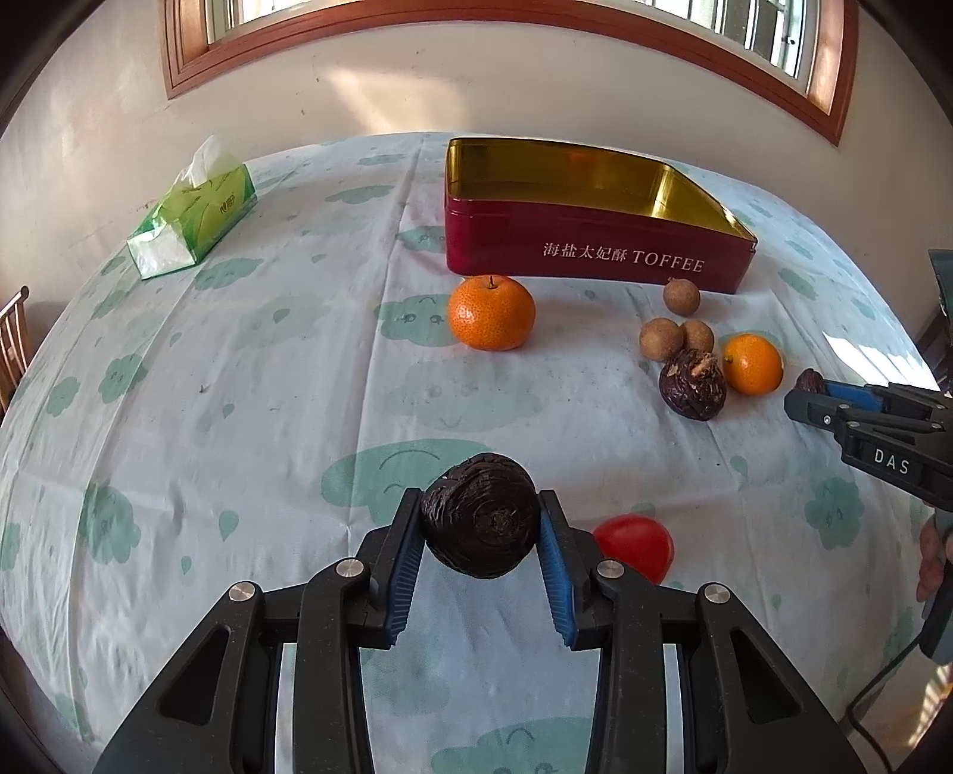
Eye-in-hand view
(1) How far should the jaws open to grab the dark wrinkled fruit @ (481, 509) (cm)? Answer in JSON.
Solution: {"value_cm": 3.6}
(2) Estimate the distance between the camera and the red cherry tomato @ (630, 539). (in cm) Answer in JSON.
Solution: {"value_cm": 10.5}
(3) what depth is the green tissue pack @ (209, 194) at
(in cm) Answer in JSON.
Solution: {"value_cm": 23.9}
